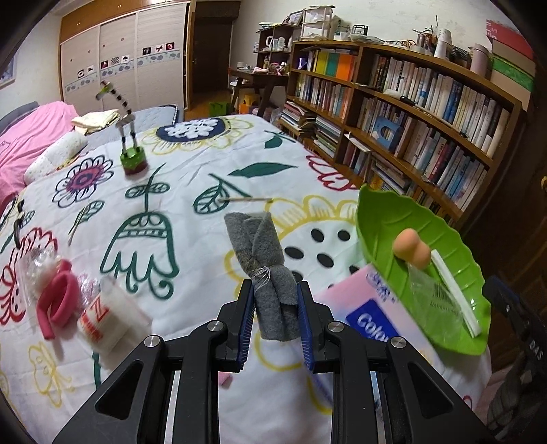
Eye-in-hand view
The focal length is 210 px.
- Camera-to-spot at pixel column 285, row 388 range? No need to be exact. Tell me briefly.
- 130 millimetres, roughly.
- How far is the spot at pixel column 170, row 66 from me, looking through this camera? No need to be exact. Tell me briefly.
- Close to 2169 millimetres.
- From where this photo was taken, how far away is the spot at pixel column 215, row 348? No need to be exact. Tell me briefly.
- 69 millimetres from the camera.
- Which is closer to where the photo was taken from, the spot at pixel column 254, row 94 or the spot at pixel column 233, row 374? Answer in a sentence.
- I'd say the spot at pixel column 233, row 374.
- What distance is the spot at pixel column 317, row 119 from the camera at? No need to be exact. Answer in a sentence.
- I'd say 1237 millimetres.
- How far is the spot at pixel column 454, row 261 from where the picture was taken? No need to be exact. Tell me briefly.
- Maybe 210 millimetres.
- What is the true 3D distance from the spot at pixel column 317, row 119 to the spot at pixel column 285, row 388? No need to be exact. Answer in a sentence.
- My estimate is 1433 millimetres.
